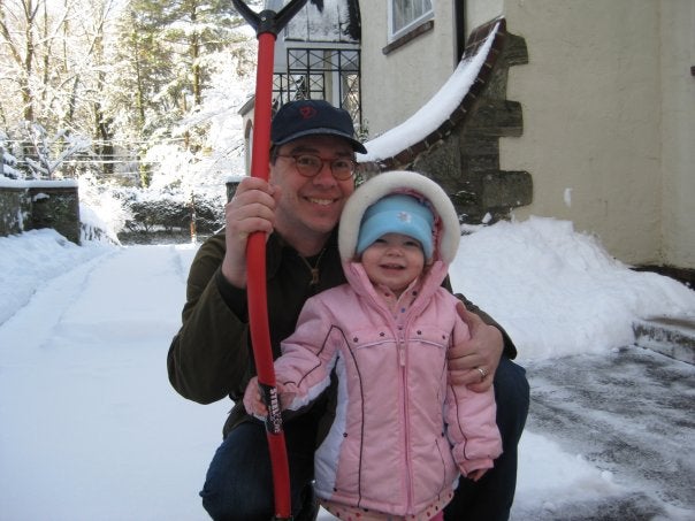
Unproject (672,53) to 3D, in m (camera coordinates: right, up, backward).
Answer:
(2.32, 1.48, -4.55)

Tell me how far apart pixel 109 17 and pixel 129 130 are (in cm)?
430

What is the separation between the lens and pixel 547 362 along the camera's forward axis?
3432 millimetres

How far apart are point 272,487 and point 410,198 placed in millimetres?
781

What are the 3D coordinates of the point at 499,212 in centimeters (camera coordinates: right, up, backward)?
(109, 35, -457)

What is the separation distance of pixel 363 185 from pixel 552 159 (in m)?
3.39

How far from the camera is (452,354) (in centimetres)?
155

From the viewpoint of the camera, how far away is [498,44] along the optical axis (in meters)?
4.46

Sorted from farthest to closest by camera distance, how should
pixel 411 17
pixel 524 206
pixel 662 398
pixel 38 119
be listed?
1. pixel 38 119
2. pixel 411 17
3. pixel 524 206
4. pixel 662 398

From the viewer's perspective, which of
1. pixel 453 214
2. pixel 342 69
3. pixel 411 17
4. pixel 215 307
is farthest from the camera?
pixel 342 69

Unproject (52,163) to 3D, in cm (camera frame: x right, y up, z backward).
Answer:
(-740, 242, -1599)

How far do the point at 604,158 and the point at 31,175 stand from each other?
15.2 m

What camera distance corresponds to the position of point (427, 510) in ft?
4.76

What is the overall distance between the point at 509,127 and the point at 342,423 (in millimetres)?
3524

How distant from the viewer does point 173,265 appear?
21.0ft

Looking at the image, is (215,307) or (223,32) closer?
(215,307)

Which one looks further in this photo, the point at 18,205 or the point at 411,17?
the point at 18,205

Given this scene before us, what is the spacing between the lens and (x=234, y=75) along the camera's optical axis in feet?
61.1

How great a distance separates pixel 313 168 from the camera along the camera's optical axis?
1618mm

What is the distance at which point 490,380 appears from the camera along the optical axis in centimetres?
154

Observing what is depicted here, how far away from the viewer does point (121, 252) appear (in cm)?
844

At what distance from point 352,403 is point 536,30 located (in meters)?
3.86

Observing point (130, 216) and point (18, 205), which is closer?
point (18, 205)
